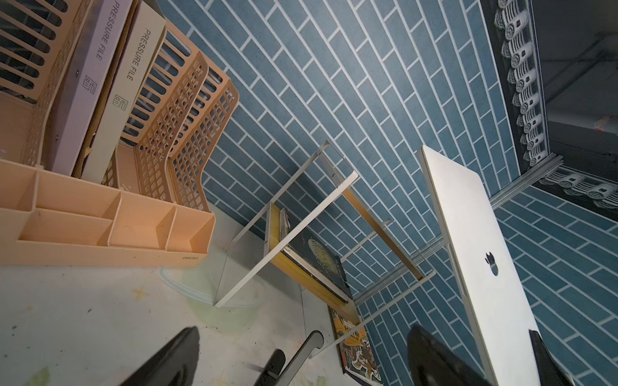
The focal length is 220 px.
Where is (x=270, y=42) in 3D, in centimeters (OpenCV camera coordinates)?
(-7.4, -33.9, 48.8)

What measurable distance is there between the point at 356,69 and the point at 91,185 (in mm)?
569

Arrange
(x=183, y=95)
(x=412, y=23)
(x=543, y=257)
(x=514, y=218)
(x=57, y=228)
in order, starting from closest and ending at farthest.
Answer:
1. (x=57, y=228)
2. (x=183, y=95)
3. (x=412, y=23)
4. (x=543, y=257)
5. (x=514, y=218)

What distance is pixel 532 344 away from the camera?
27.3 centimetres

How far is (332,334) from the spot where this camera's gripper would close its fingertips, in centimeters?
67.6

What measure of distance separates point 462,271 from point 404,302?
2.494ft

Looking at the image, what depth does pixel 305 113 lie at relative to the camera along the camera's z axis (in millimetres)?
581

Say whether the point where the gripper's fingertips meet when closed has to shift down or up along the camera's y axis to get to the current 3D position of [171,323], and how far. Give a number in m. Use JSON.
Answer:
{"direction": "down", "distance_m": 0.127}

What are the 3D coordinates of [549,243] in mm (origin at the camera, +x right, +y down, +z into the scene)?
(786, 120, 688)

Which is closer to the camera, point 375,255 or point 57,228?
point 57,228

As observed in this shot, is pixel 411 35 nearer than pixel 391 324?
Yes

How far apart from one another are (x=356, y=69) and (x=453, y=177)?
15.11 inches

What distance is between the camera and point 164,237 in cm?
37.1

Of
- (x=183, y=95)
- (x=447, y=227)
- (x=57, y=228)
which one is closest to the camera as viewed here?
(x=447, y=227)

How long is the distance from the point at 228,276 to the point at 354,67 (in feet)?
1.852

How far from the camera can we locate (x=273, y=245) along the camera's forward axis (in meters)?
0.400

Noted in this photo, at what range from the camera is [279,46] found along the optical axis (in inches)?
19.50

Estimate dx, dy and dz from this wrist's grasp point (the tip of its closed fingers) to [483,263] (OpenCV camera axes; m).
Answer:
(0.221, 0.018, 0.168)

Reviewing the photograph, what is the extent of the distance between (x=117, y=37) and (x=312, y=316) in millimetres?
681

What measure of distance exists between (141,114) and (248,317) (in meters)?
0.489

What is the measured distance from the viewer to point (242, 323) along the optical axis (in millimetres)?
447

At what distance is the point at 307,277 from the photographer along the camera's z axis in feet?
1.365

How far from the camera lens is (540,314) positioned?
61.9cm

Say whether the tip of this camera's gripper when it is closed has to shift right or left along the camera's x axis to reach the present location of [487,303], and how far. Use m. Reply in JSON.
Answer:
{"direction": "right", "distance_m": 0.205}

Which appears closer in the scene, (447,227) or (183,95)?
(447,227)

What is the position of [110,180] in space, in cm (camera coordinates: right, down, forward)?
(-30.1, -3.3, 33.8)

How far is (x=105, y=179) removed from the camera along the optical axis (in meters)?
0.346
